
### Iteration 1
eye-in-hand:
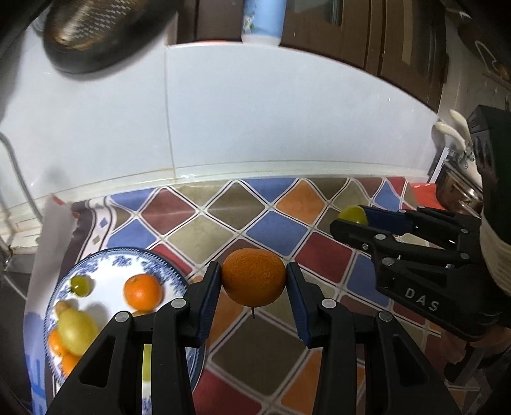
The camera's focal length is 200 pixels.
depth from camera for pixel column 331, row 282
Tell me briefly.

About 0.210 m from the camera.

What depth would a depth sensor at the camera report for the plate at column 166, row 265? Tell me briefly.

Looks like 0.198 m.

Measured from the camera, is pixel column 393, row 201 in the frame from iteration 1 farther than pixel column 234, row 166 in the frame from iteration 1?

Yes

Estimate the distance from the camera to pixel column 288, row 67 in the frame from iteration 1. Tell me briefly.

Close to 0.207 m.


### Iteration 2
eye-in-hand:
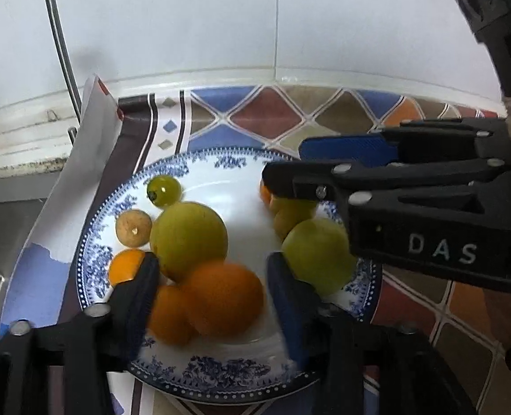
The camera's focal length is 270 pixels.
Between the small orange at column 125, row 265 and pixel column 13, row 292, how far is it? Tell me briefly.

Best guess: 0.110 m.

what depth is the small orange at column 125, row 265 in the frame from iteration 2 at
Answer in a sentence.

The depth is 0.139 m.

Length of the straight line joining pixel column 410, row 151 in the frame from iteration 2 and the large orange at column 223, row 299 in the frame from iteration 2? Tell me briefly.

Straight line: 0.118 m.

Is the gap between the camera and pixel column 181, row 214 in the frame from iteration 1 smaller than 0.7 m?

Yes

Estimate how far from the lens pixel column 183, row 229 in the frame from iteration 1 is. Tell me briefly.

Approximately 0.258 m.

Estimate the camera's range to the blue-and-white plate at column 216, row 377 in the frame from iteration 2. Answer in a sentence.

Its depth is about 0.122 m.

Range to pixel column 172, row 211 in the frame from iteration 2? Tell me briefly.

Estimated at 0.149 m.

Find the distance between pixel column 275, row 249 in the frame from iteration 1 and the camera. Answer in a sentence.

It's about 0.245 m away.

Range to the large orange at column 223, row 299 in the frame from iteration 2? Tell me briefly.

Depth: 0.105 m.

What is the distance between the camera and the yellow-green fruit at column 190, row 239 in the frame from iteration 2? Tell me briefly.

Around 0.142 m.

